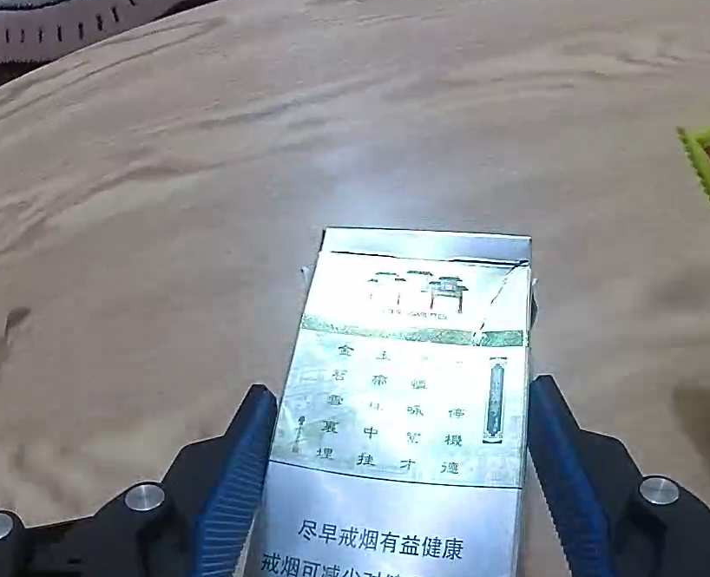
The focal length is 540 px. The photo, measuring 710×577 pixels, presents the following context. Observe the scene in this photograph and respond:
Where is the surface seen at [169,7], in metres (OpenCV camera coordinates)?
(-0.291, -0.421, 0.697)

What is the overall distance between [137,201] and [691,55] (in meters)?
0.377

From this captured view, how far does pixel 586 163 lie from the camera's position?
0.247 meters

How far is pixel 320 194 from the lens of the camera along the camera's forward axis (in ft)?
0.829

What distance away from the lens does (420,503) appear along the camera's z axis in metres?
0.099

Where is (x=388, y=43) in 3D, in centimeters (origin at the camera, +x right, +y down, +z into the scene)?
(2.0, -16.2, 32.7)

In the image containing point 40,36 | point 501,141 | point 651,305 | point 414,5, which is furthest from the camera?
point 40,36

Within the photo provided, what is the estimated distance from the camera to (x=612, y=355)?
0.189 meters

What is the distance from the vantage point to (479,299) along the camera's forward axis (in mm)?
125

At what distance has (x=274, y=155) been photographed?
27.3 cm

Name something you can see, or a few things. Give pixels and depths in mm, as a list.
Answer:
- round wooden table (134, 234): 253 mm
- silver cigarette pack (407, 442): 107 mm
- tabletop (3, 338): 225 mm

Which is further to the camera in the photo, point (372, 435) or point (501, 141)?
point (501, 141)

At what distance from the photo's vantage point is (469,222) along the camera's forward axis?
0.764 ft

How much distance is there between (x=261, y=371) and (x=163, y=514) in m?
0.129

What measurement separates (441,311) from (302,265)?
0.114 metres

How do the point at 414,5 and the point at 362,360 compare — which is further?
the point at 414,5

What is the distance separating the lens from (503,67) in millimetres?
300

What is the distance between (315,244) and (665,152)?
0.193 metres
